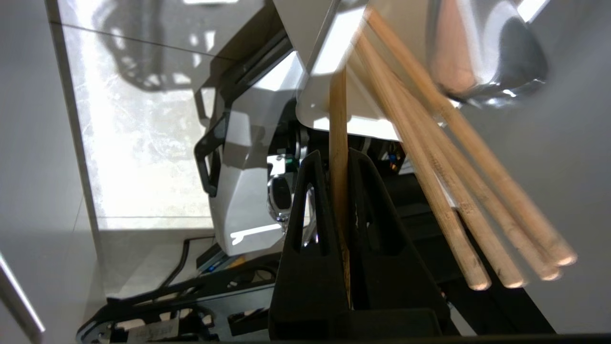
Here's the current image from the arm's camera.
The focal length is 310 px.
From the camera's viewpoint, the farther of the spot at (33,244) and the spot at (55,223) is the spot at (55,223).
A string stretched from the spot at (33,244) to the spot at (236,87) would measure 40.5 cm.
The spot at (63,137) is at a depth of 64.2 cm.
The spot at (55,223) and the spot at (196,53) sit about 44.0 cm from each other.
